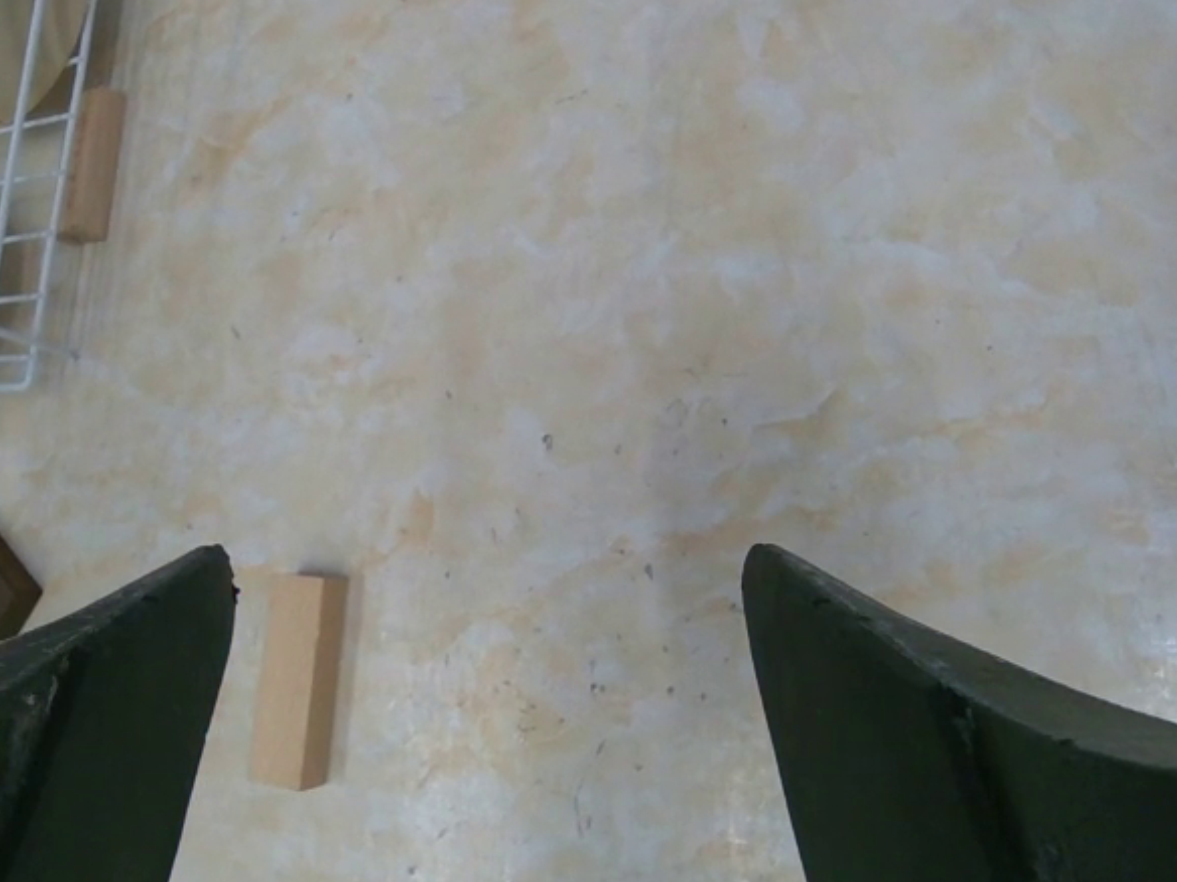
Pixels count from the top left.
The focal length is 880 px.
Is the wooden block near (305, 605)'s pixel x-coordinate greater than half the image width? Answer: no
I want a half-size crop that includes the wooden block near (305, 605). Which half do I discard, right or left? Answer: right
